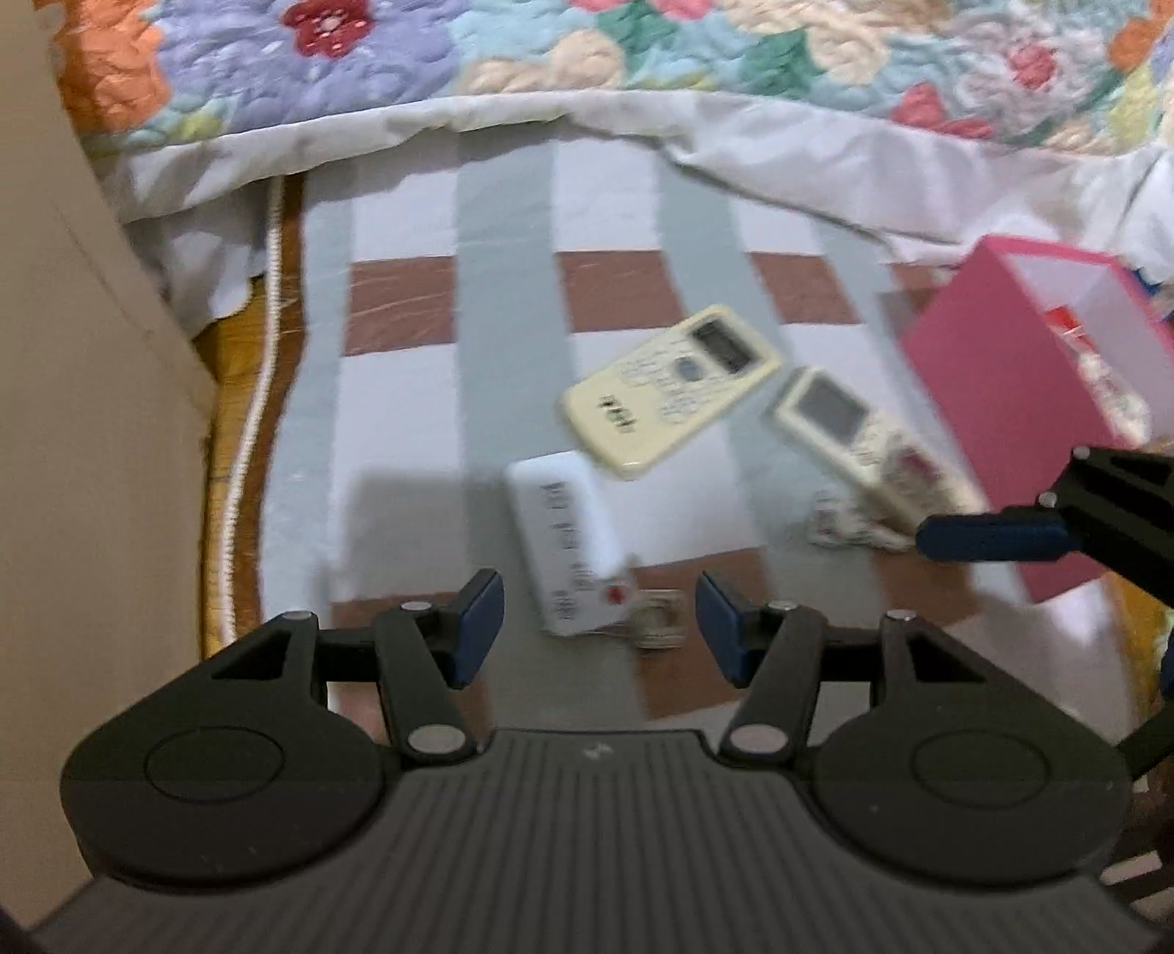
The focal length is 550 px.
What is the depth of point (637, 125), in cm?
31.2
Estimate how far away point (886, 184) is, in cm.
34.4
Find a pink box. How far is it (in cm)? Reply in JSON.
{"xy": [1012, 398], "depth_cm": 24.9}
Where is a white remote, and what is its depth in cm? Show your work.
Pixel: (580, 574)
Opposite edges: (525, 554), (615, 529)
Apparent size = sqrt((615 - 525)^2 + (554 - 529)^2) = 93 px
Physical size: about 4.1 cm
Distance = focal length * physical size / apparent size = 550 * 4.1 / 93 = 24.2 cm
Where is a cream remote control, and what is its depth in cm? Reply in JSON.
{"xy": [666, 389], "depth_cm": 27.1}
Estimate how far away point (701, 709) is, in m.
0.213
